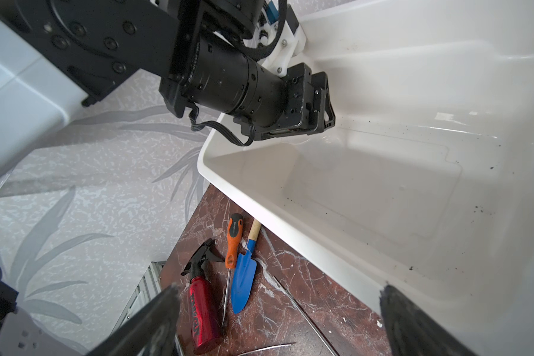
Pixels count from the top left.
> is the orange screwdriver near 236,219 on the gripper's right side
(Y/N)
N.
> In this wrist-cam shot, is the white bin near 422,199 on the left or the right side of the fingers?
Right.
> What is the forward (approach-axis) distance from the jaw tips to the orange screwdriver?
About 27.8 centimetres.
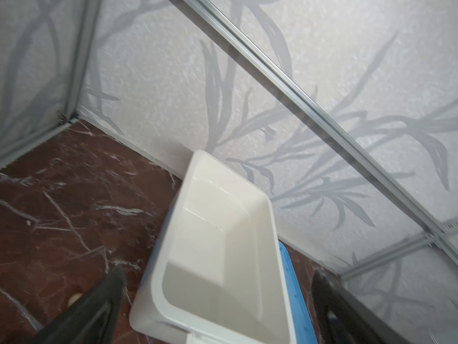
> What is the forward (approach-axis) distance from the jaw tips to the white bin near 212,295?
About 21.2 centimetres.
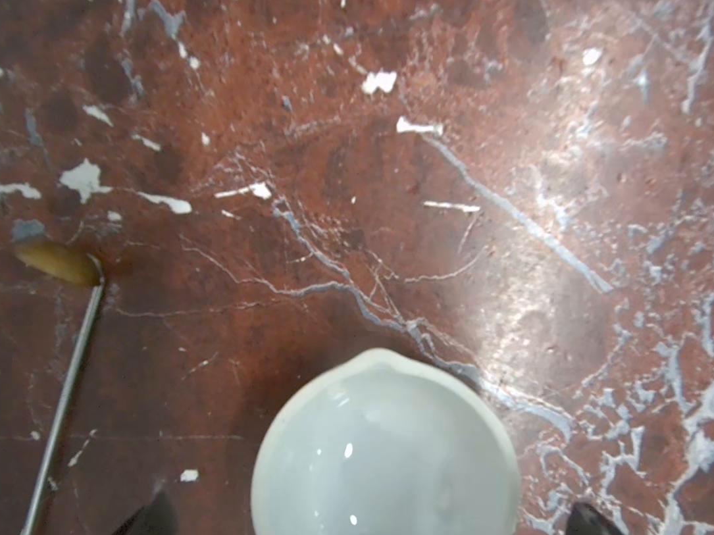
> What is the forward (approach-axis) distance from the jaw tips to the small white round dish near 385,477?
About 2.3 centimetres.
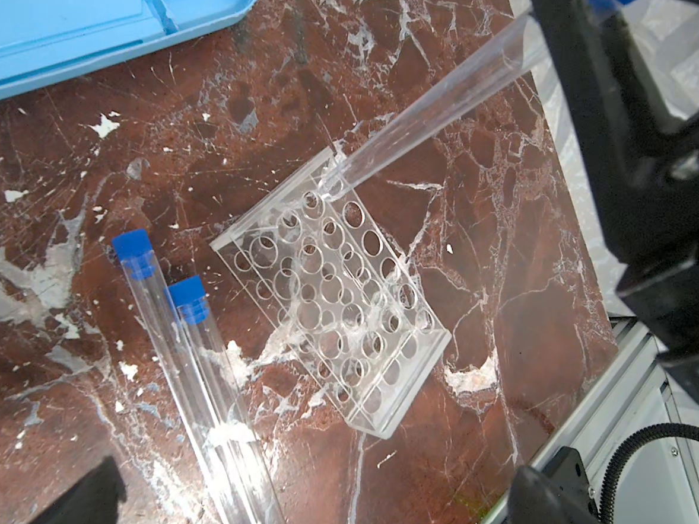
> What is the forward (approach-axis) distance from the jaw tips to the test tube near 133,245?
About 10.7 centimetres.
